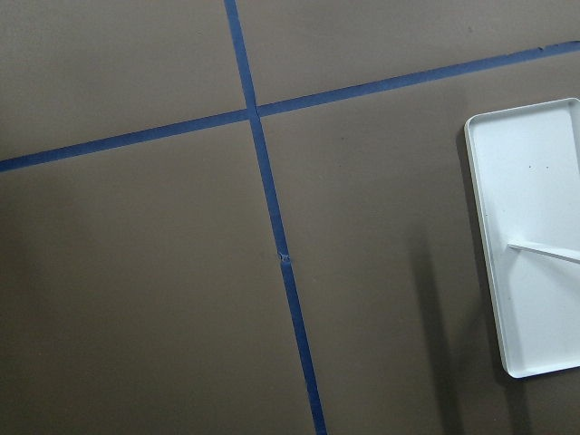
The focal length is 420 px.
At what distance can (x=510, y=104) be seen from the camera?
38.1 centimetres

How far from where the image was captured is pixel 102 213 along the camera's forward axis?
15.10 inches

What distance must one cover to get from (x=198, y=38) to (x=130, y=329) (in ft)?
0.891

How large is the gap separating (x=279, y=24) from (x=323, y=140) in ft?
0.361

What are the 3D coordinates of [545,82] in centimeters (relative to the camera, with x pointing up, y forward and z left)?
(12.5, 38.1, -23.1)

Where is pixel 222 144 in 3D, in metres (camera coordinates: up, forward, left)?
(0.068, 0.381, 0.061)

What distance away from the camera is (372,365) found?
15.42 inches

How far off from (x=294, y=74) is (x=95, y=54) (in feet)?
0.586

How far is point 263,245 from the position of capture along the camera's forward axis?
38.6 centimetres

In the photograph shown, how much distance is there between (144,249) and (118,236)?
0.026 m

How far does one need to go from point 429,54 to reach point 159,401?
0.402m

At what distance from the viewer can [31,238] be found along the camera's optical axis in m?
0.384

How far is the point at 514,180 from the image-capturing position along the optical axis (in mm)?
384

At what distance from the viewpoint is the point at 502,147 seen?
382 millimetres

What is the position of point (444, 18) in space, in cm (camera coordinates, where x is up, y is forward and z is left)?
(18.1, 37.7, -13.8)

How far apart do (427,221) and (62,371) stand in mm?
364

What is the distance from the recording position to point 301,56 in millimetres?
378

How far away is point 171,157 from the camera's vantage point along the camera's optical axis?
38.2 cm
